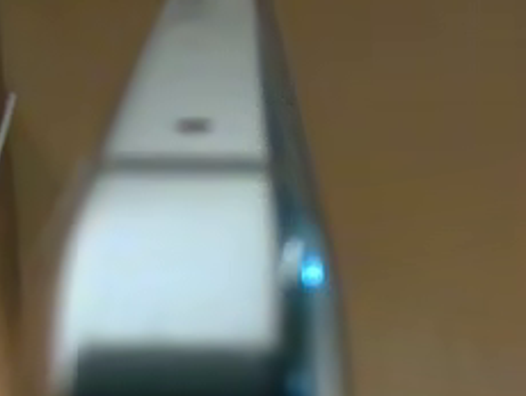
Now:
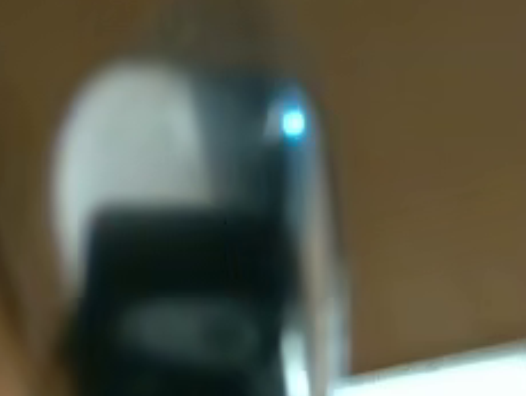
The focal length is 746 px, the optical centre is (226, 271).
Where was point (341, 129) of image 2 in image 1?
[359, 224]
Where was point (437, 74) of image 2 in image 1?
[457, 195]
